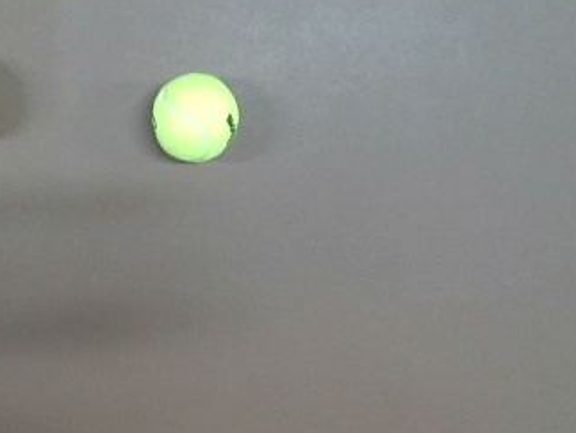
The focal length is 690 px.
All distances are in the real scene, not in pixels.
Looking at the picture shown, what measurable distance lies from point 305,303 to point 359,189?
0.11m

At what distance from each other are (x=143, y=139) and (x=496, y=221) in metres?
0.31

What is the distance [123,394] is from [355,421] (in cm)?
21.6

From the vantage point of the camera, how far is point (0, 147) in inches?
22.02

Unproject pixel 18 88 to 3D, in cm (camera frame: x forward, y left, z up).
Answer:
(55.4, 22.1, 10.6)

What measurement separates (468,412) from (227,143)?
1.117 feet

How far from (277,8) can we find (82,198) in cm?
22.4

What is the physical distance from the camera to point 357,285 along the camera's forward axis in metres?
0.62

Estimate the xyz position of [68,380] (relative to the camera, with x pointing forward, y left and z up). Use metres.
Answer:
(0.599, 0.199, -0.149)

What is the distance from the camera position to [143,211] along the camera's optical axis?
0.58 m

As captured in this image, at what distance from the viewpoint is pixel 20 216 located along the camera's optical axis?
57.1 centimetres

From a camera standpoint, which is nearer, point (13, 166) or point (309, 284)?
point (13, 166)

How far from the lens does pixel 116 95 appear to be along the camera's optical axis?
1.854 ft

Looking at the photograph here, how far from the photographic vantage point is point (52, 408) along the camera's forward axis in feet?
1.98

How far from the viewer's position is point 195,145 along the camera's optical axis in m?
0.53

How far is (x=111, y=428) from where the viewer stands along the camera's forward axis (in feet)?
2.01

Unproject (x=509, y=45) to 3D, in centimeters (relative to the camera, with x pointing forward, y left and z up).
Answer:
(60.0, -17.9, 13.9)

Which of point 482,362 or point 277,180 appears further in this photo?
point 482,362

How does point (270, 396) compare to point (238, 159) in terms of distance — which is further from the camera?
point (270, 396)

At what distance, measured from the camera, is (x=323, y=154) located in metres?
0.59
